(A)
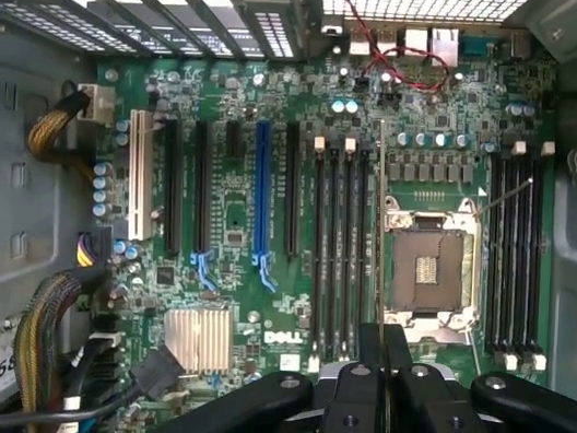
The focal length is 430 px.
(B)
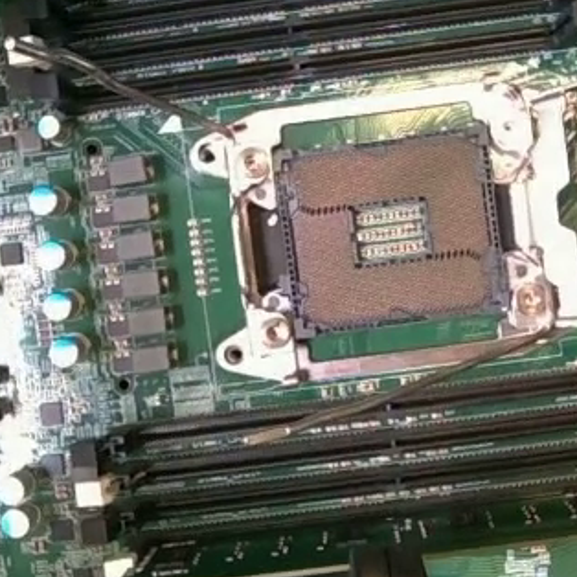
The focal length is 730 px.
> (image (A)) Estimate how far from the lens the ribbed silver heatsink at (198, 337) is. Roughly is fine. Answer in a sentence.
The distance between the camera and the ribbed silver heatsink at (198, 337) comes out to 12 inches.
